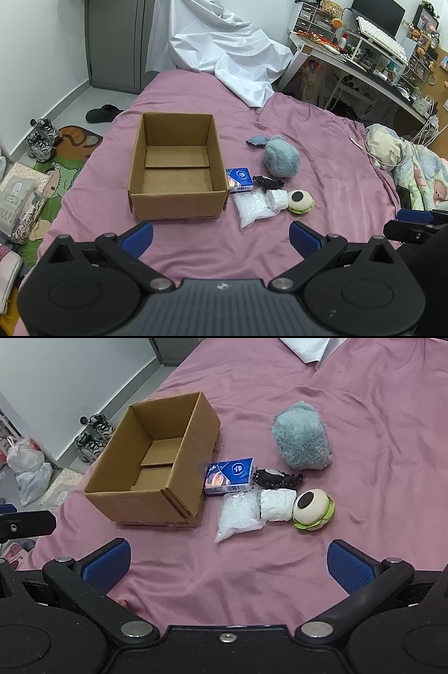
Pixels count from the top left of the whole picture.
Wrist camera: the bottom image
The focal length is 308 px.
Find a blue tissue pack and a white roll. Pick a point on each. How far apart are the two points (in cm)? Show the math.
Blue tissue pack: at (230, 475), depth ≈ 45.1 cm
White roll: at (277, 504), depth ≈ 37.9 cm
Gap across the image ≈ 6.8 cm
Depth gap = 45.1 − 37.9 = 7.2 cm
Distance = √(gap across the image² + depth gap²) = √(6.8² + 7.2²) = 9.9 cm
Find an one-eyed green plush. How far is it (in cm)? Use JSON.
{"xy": [313, 508], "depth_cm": 34.7}
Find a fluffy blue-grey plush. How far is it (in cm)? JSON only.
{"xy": [301, 436], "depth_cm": 38.5}
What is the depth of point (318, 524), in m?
0.339
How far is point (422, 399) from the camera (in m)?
0.445
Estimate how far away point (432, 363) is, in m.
0.491
